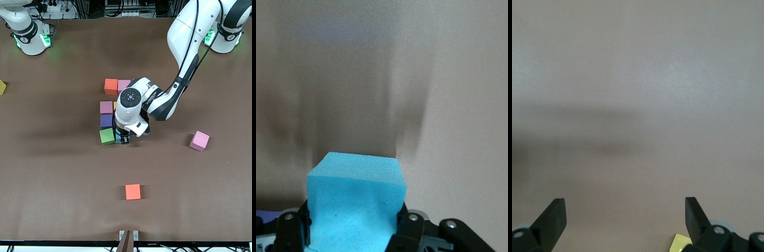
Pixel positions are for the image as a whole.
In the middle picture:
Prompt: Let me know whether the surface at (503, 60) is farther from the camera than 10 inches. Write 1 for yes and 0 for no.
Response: 0

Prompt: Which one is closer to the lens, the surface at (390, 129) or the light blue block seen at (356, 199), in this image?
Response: The light blue block seen at (356, 199).

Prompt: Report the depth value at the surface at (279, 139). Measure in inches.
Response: Around 6.5 inches.

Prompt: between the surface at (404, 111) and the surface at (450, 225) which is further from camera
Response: The surface at (404, 111).

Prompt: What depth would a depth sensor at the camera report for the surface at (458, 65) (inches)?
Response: Around 6.4 inches.

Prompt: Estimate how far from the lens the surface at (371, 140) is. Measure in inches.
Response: Around 6.8 inches.

